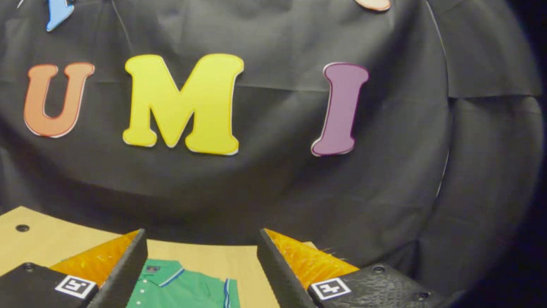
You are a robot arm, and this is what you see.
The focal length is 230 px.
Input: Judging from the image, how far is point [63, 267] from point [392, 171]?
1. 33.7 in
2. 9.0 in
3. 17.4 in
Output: 1. 33.7 in
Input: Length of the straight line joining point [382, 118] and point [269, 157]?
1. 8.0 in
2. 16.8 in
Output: 2. 16.8 in
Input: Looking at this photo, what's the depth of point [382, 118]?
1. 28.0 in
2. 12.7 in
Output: 1. 28.0 in
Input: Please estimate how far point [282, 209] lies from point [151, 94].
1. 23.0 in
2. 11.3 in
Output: 1. 23.0 in
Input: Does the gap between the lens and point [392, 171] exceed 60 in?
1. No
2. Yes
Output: 1. No
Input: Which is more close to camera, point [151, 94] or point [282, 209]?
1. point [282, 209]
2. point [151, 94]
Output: 2. point [151, 94]
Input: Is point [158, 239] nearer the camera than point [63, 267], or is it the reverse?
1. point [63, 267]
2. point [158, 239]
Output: 1. point [63, 267]
